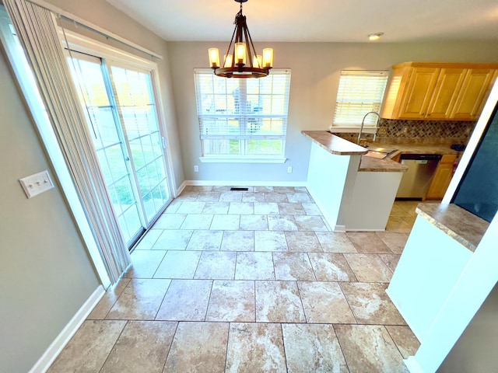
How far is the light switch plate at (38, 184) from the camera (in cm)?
121.1
